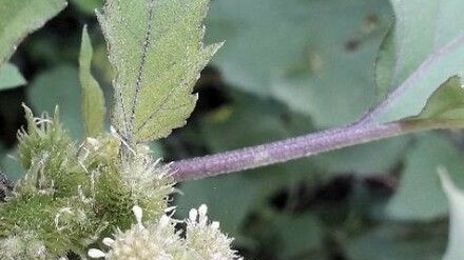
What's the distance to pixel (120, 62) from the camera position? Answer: Pixel (120, 62) sits about 12.0cm away.
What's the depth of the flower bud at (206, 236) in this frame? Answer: About 12.2cm.
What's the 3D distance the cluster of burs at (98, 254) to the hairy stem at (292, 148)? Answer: approx 2.6cm
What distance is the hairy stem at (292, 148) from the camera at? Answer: Close to 13.3cm.
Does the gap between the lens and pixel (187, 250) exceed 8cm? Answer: Yes
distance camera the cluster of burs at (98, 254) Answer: Somewhere near 11.9cm.
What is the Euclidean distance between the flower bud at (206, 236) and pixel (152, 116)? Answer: About 1.2cm apart.
